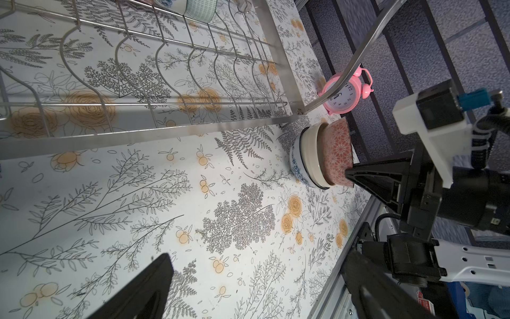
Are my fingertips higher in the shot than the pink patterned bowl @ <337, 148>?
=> No.
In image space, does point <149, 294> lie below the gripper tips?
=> Yes.
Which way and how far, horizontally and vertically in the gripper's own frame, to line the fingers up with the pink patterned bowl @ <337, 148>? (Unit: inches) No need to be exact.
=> Right 5 inches, down 1 inch.
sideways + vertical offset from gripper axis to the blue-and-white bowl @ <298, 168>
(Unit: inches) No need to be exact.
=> Go 3 inches to the right and 3 inches down.
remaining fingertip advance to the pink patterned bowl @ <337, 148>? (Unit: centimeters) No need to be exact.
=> 19 centimeters.
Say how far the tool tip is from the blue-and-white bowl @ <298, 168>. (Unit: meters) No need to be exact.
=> 0.24 meters.
